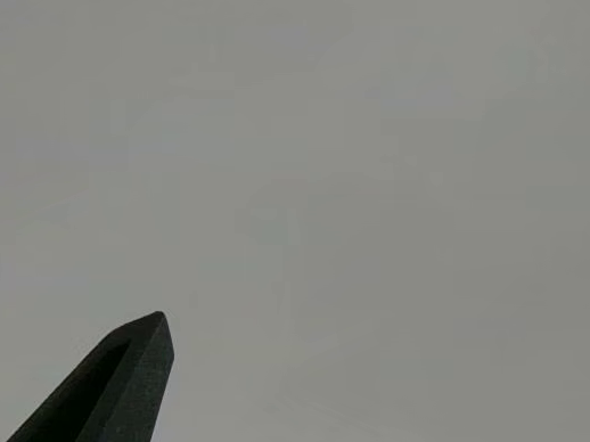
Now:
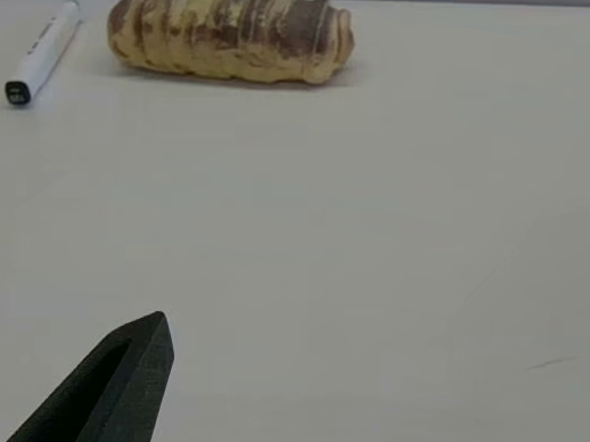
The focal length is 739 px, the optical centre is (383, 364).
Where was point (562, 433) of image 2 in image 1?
[580, 325]
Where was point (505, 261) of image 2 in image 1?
[554, 118]
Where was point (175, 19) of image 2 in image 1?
out of view
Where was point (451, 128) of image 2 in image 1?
out of view
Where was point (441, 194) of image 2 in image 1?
[497, 23]
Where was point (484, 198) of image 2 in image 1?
[543, 35]
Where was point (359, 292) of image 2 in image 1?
[393, 135]
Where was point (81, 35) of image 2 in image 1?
out of view
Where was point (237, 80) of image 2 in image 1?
out of view
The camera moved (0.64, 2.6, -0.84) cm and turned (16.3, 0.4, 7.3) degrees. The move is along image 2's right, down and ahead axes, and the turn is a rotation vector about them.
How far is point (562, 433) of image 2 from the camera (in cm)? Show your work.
Match in image 1: (580, 325)
Lens distortion: small
Corrected for the turn = (580, 325) rotated by (-16.3, -0.4, -7.3) degrees = (585, 512)
Disparity in y = 512 − 433 = 79 px
Pixels from centre = 512 − 364 = 148 px
Depth = (focal length × move down − pixels from centre × move ahead) ÷ disparity = (739 × 2.6 − 148 × (-0.84)) ÷ 79 = (1921.4 − (-124.32)) ÷ 79 = 2045.72 ÷ 79 = 25.9 cm
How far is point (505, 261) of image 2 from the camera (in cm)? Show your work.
Match in image 1: (554, 118)
Lens distortion: small
Corrected for the turn = (554, 118) rotated by (-16.3, -0.4, -7.3) degrees = (522, 318)
Disparity in y = 318 − 261 = 57 px
Pixels from centre = 318 − 364 = -46 px
Depth = (focal length × move down − pixels from centre × move ahead) ÷ disparity = (739 × 2.6 − (-46) × (-0.84)) ÷ 57 = (1921.4 − 38.64) ÷ 57 = 1882.76 ÷ 57 = 33.0 cm
